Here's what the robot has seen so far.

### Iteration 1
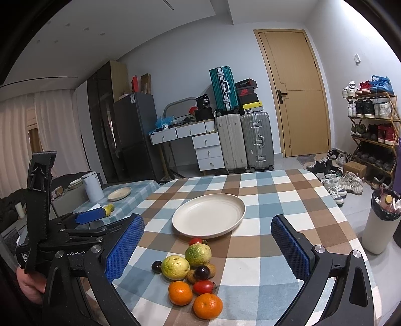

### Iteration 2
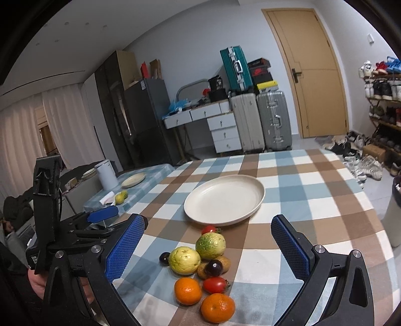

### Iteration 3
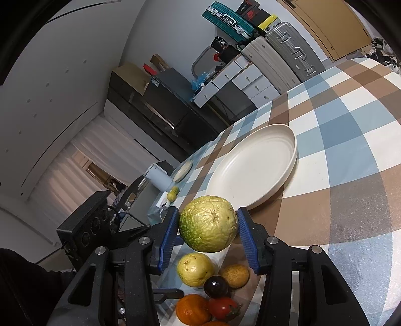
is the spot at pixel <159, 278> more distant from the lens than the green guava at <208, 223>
Yes
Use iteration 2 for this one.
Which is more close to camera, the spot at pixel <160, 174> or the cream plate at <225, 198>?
Looks like the cream plate at <225, 198>.
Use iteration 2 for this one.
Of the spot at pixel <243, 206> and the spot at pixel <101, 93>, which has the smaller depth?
Looks like the spot at pixel <243, 206>.
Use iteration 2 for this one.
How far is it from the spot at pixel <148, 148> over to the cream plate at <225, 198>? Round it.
Approximately 2.2 metres.
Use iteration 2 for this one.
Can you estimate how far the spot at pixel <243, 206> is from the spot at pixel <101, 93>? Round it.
Roughly 3.3 metres in a straight line.
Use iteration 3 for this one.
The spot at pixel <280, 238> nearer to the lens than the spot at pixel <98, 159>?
Yes
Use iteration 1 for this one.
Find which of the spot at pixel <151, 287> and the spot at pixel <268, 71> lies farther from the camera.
That would be the spot at pixel <268, 71>.
